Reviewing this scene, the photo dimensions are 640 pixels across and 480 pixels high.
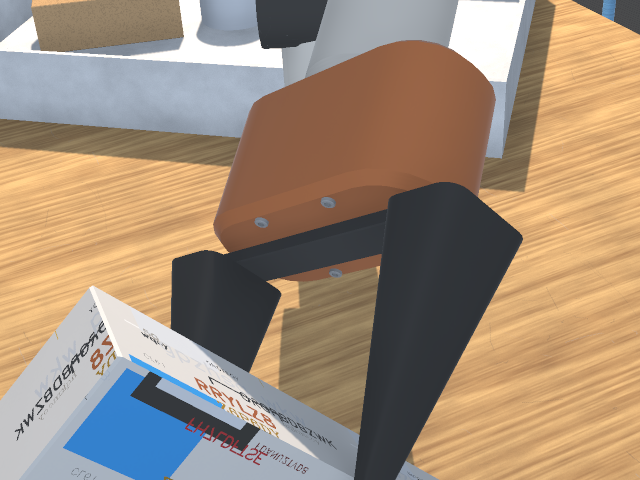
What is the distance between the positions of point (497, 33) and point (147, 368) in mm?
946

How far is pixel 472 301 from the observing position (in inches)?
12.12

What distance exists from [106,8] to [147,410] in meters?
0.945

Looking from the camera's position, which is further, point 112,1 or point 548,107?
point 112,1

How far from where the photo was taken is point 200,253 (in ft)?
1.259

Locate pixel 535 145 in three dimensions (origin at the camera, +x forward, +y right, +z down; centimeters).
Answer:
(92.5, 19.6, -8.6)

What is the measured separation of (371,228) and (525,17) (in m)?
0.765

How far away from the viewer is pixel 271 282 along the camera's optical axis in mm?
776

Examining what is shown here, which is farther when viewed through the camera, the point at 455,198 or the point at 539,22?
the point at 539,22

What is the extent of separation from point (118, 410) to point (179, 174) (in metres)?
0.678

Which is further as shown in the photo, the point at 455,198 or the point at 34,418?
the point at 455,198

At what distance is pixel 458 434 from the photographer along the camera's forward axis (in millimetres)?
635

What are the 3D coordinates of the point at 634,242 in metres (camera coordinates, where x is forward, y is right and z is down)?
(0.794, 0.245, 0.002)

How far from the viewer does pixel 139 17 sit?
1.141 m

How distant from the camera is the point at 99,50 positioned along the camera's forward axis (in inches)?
45.12

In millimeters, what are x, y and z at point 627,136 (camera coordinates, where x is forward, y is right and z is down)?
(930, 281, -95)

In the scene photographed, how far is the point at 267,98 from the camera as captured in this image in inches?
15.49

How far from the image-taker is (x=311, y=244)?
0.359 metres

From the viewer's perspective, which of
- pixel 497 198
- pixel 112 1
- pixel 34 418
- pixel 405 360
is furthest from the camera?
pixel 112 1

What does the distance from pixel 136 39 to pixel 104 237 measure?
15.32 inches

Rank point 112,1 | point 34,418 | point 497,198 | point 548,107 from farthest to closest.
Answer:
point 112,1, point 548,107, point 497,198, point 34,418

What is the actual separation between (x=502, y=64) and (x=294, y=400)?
0.805 meters

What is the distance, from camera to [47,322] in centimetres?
75.0
